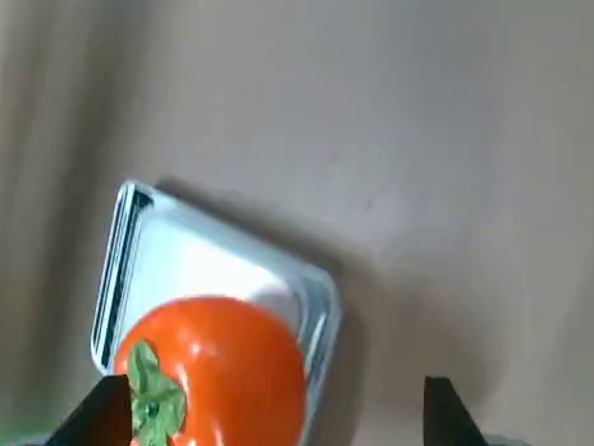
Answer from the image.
If I'm looking through this camera, how far away is point (228, 213)? -> The depth is 31.8 centimeters.
In terms of distance from the camera, by what margin does point (147, 150) exceed point (241, 442)? -> Roughly 18.0 centimeters.
How much distance separates the camera from point (196, 37)? -> Roughly 33.5 centimeters.
what depth is point (382, 68) at -> Roughly 24.8 centimeters from the viewpoint.
Depth estimate for point (551, 400), please. -> Estimated at 20.4 centimeters.
Range to point (419, 16)? -> Somewhere near 23.5 centimeters.
Any idea how far point (419, 16) is from point (228, 213)? -> They're about 16.2 centimeters apart.
